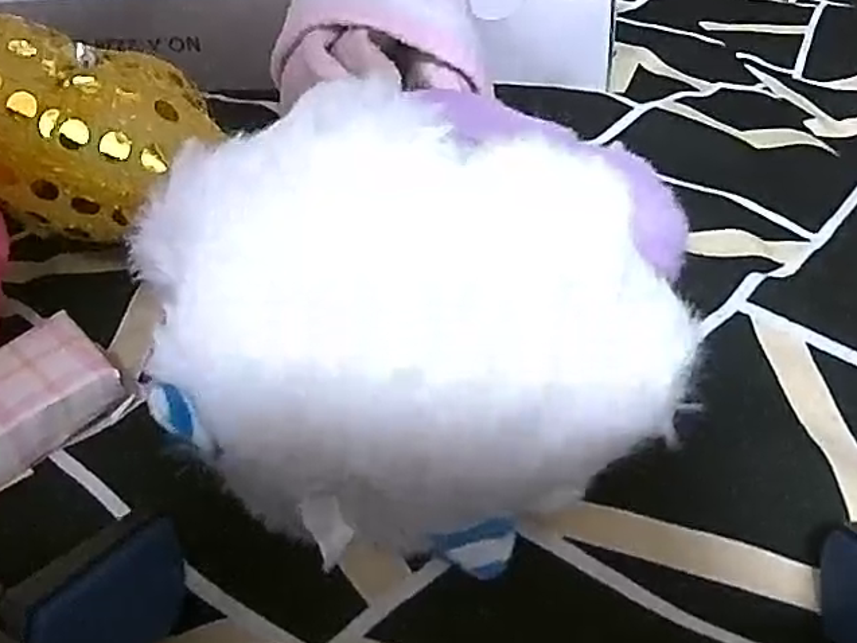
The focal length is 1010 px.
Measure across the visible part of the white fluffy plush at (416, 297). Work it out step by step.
True size ≈ 7.5 cm
Edges: (385, 79), (450, 536)
Apparent size = √((450 - 385)² + (536 - 79)²) = 462 px
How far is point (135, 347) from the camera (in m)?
0.19
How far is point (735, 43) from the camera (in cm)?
36.0
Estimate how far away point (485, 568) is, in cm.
15.1
